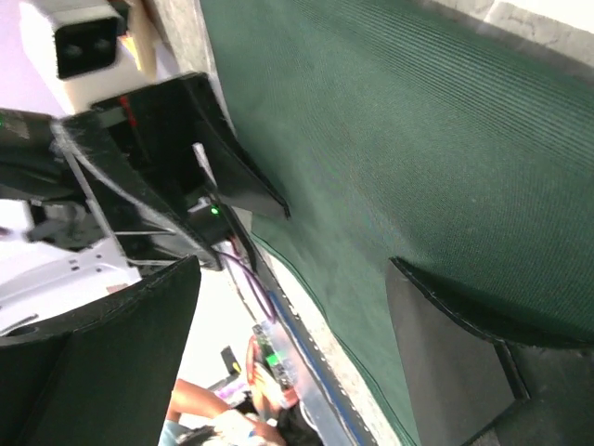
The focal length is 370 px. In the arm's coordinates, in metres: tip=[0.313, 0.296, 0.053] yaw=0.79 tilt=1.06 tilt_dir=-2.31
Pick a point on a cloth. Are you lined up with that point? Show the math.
Cloth: at (415, 141)
Where the gripper would land if lowered vertically: (368, 229)
Error right in the image ≈ 0.011 m
Error up in the image ≈ 0.057 m
Image right, in the arm's axes = (cos(yaw), sin(yaw)) = (cos(0.79), sin(0.79)) = (0.704, 0.710)
Image up, in the arm's axes = (-sin(yaw), cos(yaw)) = (-0.710, 0.704)
Move = error right * image right + error up * image up = 0.011 * (0.704, 0.710) + 0.057 * (-0.710, 0.704) = (-0.033, 0.048) m
Goal = tip + move = (0.313, 0.296) + (-0.033, 0.048) = (0.280, 0.344) m
Distance to move = sqrt((-0.033)^2 + 0.048^2) = 0.058 m
Lined up (within 0.02 m)? 0.058 >= 0.02, so no
